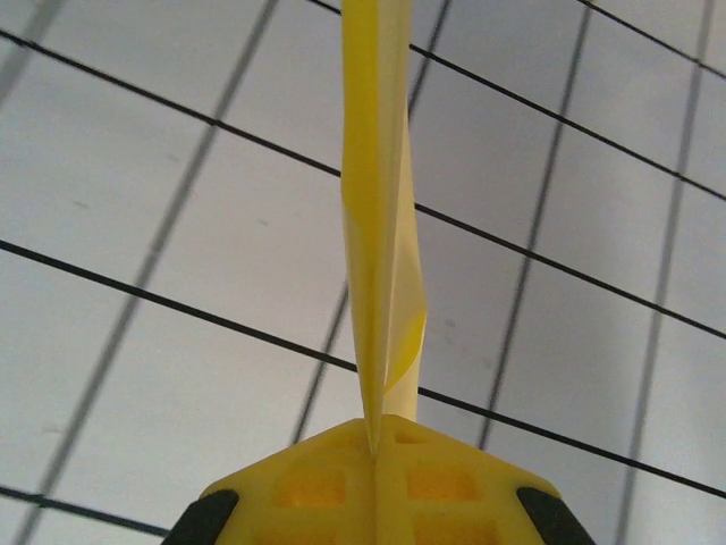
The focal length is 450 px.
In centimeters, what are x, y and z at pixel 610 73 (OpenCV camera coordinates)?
(17.8, -14.6, 31.7)

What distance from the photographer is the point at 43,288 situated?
21.2 centimetres

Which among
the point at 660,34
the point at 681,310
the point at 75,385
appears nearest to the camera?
the point at 75,385

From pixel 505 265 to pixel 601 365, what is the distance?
8.7cm

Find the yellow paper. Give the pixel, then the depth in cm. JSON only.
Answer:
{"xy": [380, 227], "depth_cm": 9.3}

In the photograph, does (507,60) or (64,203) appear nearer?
(64,203)

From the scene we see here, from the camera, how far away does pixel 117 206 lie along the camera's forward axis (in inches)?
8.90

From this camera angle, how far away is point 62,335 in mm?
211

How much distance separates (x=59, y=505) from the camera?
0.199 metres

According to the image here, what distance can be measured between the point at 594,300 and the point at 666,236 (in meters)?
0.078

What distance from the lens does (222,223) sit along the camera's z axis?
23.7 cm

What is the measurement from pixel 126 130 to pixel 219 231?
72 millimetres

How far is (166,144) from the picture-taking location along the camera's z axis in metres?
0.237

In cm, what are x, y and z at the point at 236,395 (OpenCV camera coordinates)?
(-6.3, 5.9, 22.4)

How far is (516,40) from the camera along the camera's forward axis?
30.3 cm

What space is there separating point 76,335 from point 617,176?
0.338 metres

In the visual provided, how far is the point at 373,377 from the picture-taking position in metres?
0.086

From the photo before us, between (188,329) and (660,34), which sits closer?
(188,329)
